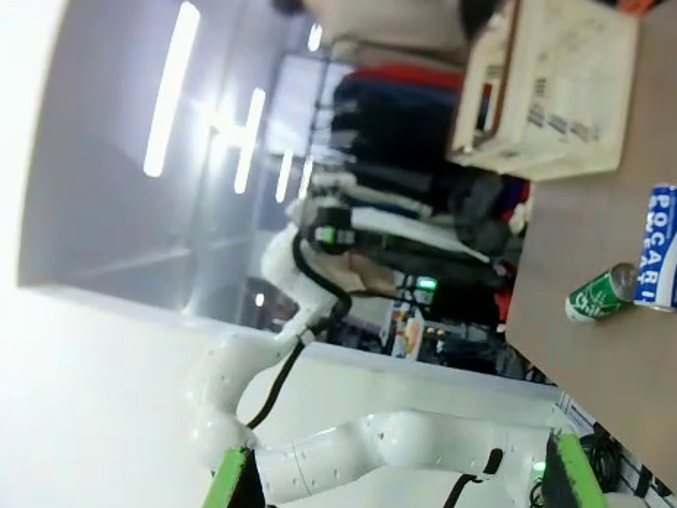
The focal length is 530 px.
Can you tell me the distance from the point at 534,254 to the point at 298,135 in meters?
3.179

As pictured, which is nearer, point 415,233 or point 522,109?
point 522,109

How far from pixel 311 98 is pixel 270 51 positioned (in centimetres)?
48.3

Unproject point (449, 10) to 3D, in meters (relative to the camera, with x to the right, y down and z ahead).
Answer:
(0.440, -1.020, 2.038)

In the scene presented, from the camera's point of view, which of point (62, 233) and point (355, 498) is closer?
point (355, 498)

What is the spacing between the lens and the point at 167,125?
2.714 meters

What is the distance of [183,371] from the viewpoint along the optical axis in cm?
165.0

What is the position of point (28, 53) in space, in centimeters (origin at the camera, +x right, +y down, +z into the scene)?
(-113.2, -73.2, 162.1)

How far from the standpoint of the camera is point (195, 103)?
2982 mm

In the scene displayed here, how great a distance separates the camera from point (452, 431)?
0.843m

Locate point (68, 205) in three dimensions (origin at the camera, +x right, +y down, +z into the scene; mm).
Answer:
(-1097, -205, 1976)

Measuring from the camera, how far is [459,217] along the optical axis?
1741 millimetres

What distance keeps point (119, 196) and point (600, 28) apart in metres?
2.200

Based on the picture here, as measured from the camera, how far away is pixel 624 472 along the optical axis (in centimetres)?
67.1

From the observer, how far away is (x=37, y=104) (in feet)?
5.386

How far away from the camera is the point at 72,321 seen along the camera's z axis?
5.448ft

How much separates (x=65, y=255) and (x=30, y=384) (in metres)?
0.549

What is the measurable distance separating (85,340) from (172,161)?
1.416m

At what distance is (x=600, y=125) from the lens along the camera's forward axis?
0.681m

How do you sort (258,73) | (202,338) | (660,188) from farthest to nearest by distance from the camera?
(258,73) → (202,338) → (660,188)

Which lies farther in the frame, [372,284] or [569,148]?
[372,284]

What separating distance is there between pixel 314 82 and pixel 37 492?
10.744 ft

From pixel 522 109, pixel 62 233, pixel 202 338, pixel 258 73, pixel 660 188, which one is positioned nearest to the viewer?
pixel 660 188
